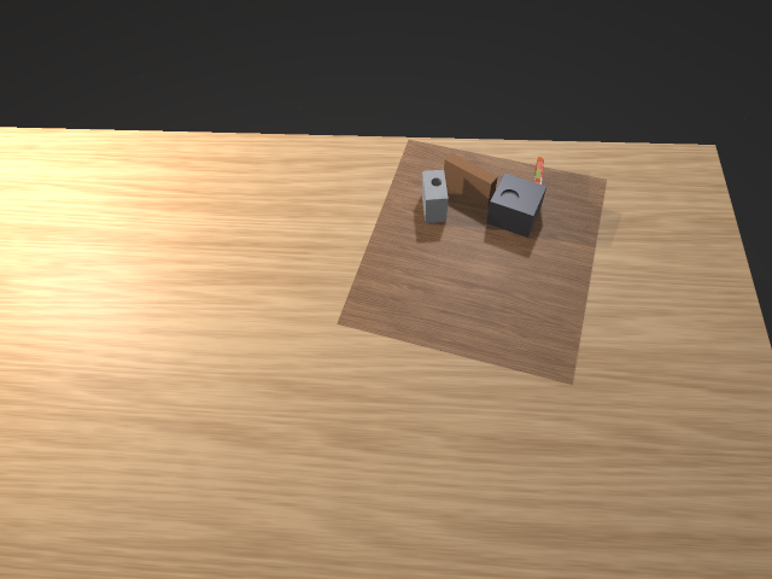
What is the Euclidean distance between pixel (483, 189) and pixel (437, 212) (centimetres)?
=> 9.1 centimetres
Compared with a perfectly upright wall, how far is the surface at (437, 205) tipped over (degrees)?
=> 1°
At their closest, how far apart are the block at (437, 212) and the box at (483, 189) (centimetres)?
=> 2.0 centimetres
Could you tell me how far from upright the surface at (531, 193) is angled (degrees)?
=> 90°
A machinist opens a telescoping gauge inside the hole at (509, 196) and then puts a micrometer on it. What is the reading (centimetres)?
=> 3.1 centimetres
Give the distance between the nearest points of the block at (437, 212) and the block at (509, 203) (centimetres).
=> 7.1 centimetres
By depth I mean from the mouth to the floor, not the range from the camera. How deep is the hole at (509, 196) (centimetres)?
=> 0.5 centimetres
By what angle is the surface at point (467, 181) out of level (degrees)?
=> 90°
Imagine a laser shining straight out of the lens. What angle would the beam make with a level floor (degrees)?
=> 58°
